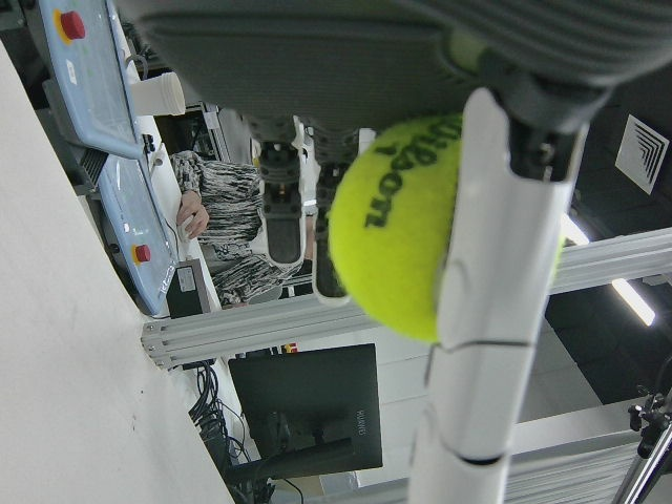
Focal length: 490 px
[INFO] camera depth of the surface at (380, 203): 0.108 meters
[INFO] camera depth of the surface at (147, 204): 0.925 meters
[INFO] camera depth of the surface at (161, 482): 0.629 meters
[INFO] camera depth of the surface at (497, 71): 0.082 meters
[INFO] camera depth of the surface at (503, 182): 0.086 meters
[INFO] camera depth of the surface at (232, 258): 1.778 meters
